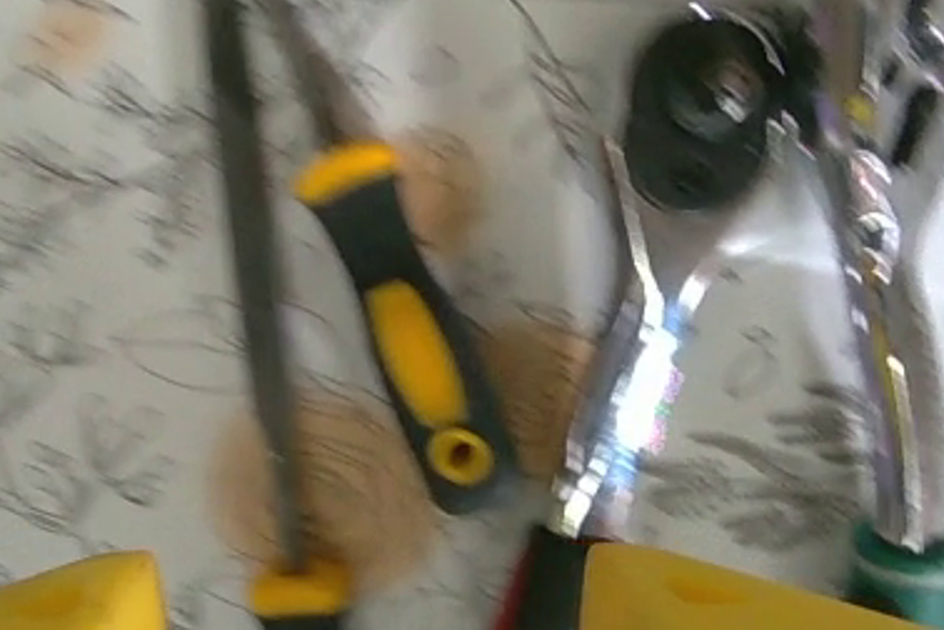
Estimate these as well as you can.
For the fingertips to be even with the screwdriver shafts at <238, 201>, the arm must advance 3 in.
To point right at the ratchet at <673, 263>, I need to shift 2 in right and 0 in up.
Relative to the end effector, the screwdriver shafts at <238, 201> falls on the left.
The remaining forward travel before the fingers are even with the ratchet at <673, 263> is 2 in.
